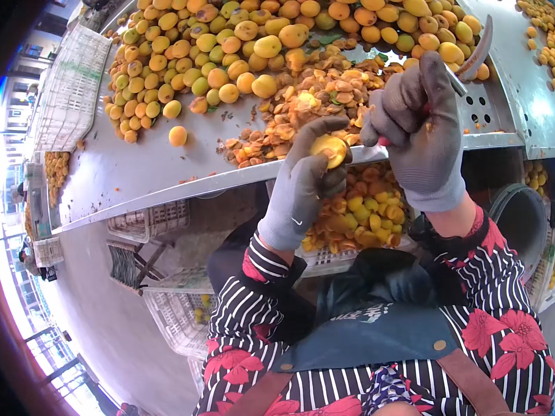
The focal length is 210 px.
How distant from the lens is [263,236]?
25.1cm

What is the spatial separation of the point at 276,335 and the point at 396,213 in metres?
0.391

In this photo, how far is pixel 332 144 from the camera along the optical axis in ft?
0.751

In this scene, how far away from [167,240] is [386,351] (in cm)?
105.9

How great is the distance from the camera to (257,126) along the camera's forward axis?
1.273 ft

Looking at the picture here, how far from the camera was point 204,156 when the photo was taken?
0.462 meters

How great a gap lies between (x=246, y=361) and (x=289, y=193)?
0.665 ft

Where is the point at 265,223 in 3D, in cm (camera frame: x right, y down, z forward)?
(-1.4, 1.7, 24.8)

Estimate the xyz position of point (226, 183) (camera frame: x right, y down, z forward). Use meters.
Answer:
(-0.087, -0.041, 0.351)

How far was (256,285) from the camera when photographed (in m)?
0.270

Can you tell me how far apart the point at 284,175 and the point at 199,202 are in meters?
0.792

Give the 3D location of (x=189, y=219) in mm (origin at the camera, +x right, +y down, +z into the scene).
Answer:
(-417, 57, 945)

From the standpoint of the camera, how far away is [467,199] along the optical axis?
0.155 m

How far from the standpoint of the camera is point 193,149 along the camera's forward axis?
1.512 ft

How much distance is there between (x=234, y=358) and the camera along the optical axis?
8.65 inches

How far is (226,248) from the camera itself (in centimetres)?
39.9

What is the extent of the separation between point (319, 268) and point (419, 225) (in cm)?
34.0

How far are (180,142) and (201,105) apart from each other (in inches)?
3.49
